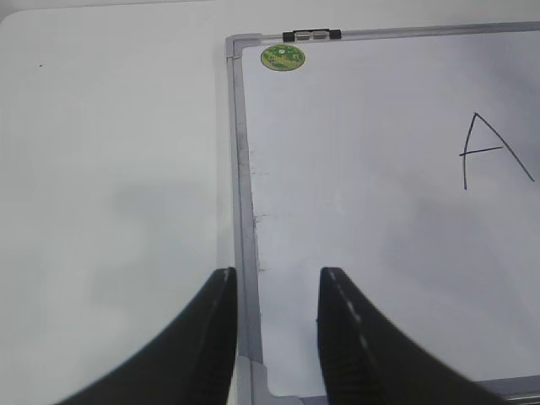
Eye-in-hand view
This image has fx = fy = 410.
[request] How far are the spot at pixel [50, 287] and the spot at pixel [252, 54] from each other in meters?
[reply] 0.348 m
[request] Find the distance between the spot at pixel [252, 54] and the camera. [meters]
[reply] 0.525 m
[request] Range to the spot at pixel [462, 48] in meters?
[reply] 0.530 m
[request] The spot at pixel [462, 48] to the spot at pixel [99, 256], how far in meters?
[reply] 0.487 m
